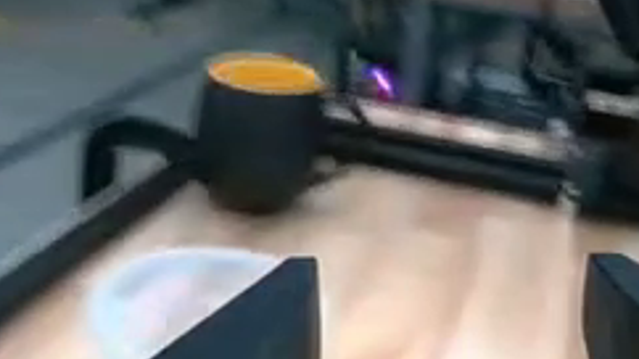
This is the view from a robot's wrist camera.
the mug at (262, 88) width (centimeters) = 9.5
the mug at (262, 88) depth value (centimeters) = 66.2
